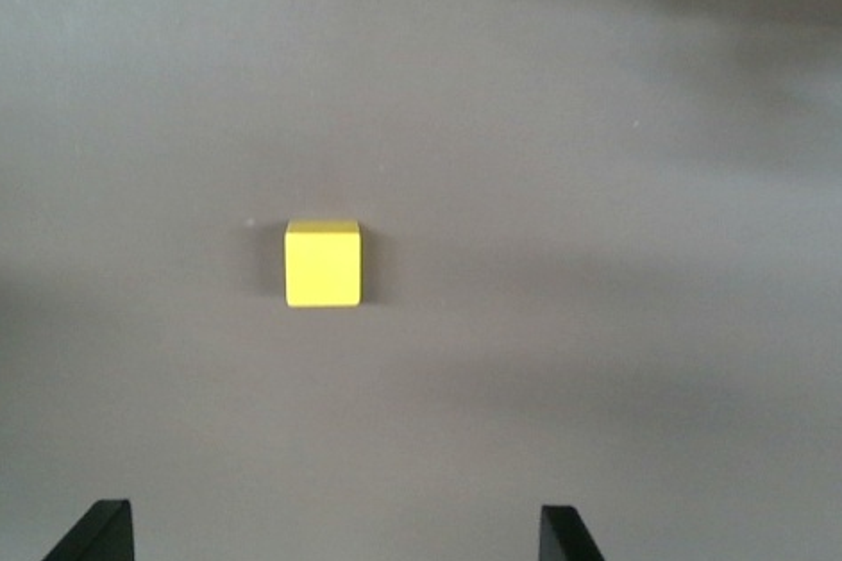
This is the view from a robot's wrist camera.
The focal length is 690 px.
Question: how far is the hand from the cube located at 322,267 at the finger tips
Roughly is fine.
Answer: Approximately 31 cm.

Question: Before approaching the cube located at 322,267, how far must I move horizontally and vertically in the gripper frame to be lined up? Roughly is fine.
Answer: Left 3 cm, then up 3 cm.

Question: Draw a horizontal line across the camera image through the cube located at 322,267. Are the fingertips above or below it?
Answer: Below.

